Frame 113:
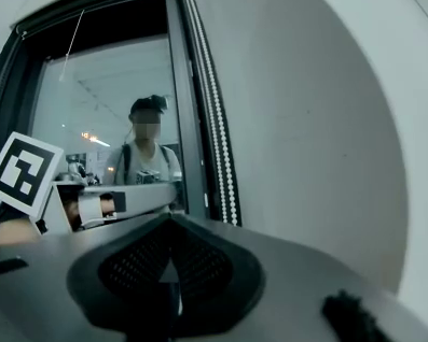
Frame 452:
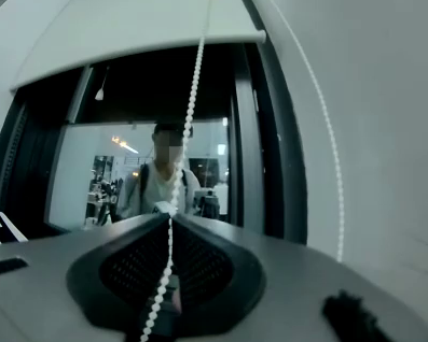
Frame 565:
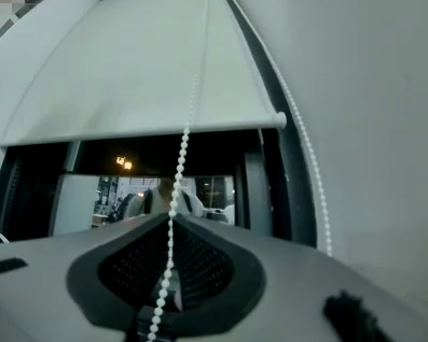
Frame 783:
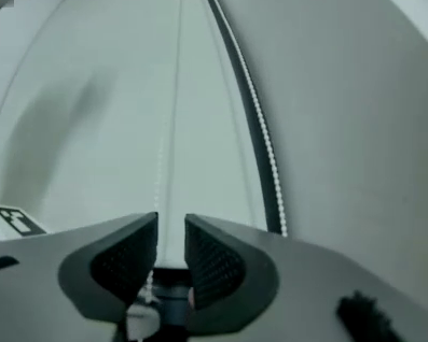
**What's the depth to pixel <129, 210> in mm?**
227

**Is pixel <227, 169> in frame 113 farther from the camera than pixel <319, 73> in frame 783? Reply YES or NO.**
YES

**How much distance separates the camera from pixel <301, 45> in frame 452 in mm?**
184

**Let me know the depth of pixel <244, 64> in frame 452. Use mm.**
297

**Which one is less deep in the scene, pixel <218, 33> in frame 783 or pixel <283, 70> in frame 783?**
pixel <283, 70> in frame 783

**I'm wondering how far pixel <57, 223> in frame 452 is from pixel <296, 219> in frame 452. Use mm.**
717

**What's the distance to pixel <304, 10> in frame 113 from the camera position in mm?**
62

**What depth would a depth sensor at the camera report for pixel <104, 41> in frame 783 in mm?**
269

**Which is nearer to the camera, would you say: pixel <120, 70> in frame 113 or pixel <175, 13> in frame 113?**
pixel <175, 13> in frame 113

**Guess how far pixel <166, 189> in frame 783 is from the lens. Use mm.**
237

